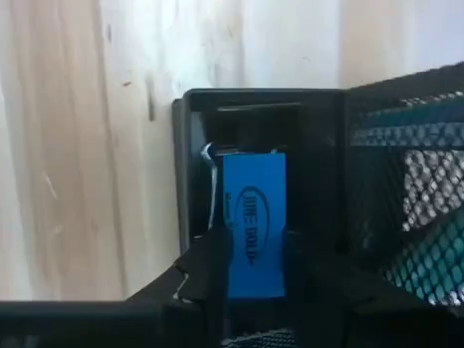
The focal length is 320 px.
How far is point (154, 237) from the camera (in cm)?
13.0
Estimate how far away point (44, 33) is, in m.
0.112
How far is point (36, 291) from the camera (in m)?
0.122
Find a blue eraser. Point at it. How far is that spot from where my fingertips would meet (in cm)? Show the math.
Where the fingertips would meet: pixel (255, 236), depth ≈ 10.9 cm
Blue eraser: pixel (255, 213), depth ≈ 10.3 cm
Ahead = object depth - fingertip depth = 10.3 - 10.9 = -0.6 cm
Right of the fingertips ≈ 0.0 cm
Down from the fingertips ≈ -0.8 cm
Distance = sqrt(ahead^2 + right^2 + down^2) = sqrt((-0.6)^2 + 0.0^2 + (-0.8)^2) = 1.0 cm
